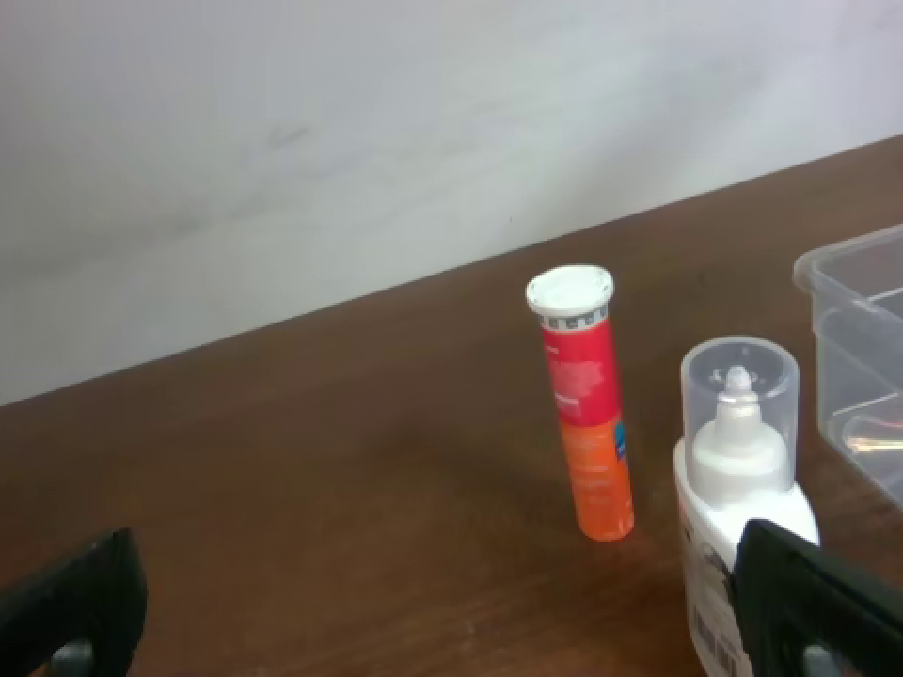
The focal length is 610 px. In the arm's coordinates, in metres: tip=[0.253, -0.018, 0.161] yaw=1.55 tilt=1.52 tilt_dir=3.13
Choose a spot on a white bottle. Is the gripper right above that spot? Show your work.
White bottle: at (736, 488)
Going straight down, the gripper lands: below the image
Gap right in the image ≈ 0.073 m
Gap up in the image ≈ 0.070 m
Image right, in the arm's axes = (cos(yaw), sin(yaw)) = (cos(1.55), sin(1.55)) = (0.021, 1.000)
Image up, in the arm's axes = (-sin(yaw), cos(yaw)) = (-1.000, 0.021)
Move = gap right * image right + gap up * image up = 0.073 * (0.021, 1.000) + 0.070 * (-1.000, 0.021) = (-0.068, 0.074) m
Goal = tip + move = (0.253, -0.018) + (-0.068, 0.074) = (0.185, 0.056) m
Length of the move = sqrt((-0.068)^2 + 0.074^2) = 0.100 m
Lined up (within 0.02 m)? 0.100 >= 0.02, so no
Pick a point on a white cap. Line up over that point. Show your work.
White cap: at (569, 290)
Going straight down, the gripper lands: below the image
Gap right in the image ≈ 0.043 m
Gap up in the image ≈ 0.153 m
Image right, in the arm's axes = (cos(yaw), sin(yaw)) = (cos(1.55), sin(1.55)) = (0.021, 1.000)
Image up, in the arm's axes = (-sin(yaw), cos(yaw)) = (-1.000, 0.021)
Move = gap right * image right + gap up * image up = 0.043 * (0.021, 1.000) + 0.153 * (-1.000, 0.021) = (-0.152, 0.046) m
Goal = tip + move = (0.253, -0.018) + (-0.152, 0.046) = (0.101, 0.028) m
Length of the move = sqrt((-0.152)^2 + 0.046^2) = 0.159 m
Already lined up (within 0.02 m)? 0.159 >= 0.02, so no
